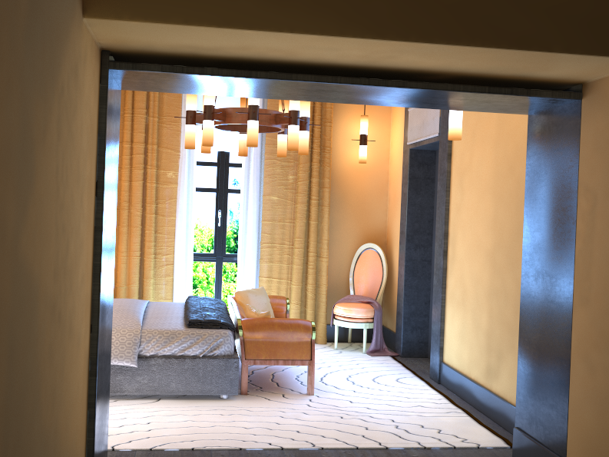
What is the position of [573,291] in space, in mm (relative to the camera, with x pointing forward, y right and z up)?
(3665, 1422, -333)

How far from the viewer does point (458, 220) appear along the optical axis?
229 inches

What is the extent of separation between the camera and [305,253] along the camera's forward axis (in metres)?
7.60

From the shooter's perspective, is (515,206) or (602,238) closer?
(602,238)

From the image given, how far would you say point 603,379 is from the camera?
3.39 meters

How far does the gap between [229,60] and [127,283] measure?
439 centimetres

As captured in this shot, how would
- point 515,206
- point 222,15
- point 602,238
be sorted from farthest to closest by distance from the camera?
point 515,206 → point 602,238 → point 222,15

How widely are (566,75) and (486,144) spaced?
1849mm

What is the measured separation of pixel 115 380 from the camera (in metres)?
5.02

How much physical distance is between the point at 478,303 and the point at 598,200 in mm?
2045

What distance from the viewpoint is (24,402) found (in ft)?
6.46

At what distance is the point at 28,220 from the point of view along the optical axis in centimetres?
192

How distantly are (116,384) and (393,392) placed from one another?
87.8 inches

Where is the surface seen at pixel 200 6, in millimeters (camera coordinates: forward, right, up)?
(2758, -424, 908)

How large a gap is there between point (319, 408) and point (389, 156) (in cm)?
363

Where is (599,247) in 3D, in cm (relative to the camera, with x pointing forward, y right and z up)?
(345, 147, -9)

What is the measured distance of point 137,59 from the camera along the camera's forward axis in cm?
341

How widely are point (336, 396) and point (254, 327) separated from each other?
2.84 feet

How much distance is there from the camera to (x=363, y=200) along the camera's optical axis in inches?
308

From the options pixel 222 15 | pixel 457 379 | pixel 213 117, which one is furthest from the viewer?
pixel 457 379

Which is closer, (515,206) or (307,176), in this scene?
(515,206)

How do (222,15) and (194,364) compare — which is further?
(194,364)

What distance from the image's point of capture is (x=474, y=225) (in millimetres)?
5479
